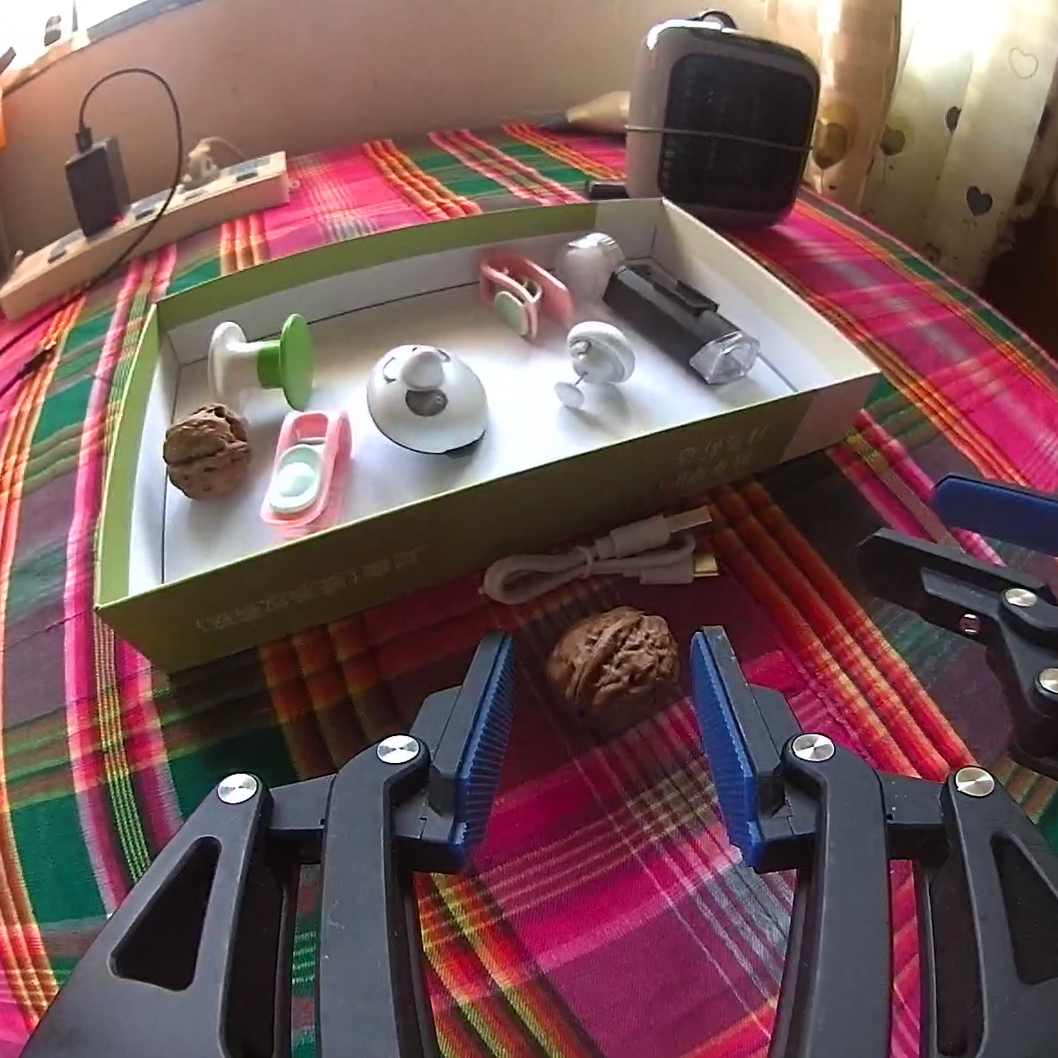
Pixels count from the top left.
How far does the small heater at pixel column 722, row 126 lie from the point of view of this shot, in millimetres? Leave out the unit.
261
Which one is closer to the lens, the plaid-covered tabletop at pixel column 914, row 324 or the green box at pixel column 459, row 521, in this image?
green box
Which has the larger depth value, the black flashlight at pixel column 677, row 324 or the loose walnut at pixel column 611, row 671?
black flashlight
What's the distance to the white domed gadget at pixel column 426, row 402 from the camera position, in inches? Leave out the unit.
6.1
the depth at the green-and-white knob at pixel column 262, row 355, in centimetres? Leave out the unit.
15.3
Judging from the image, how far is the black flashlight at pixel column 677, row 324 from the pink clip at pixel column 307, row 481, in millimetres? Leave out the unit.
141
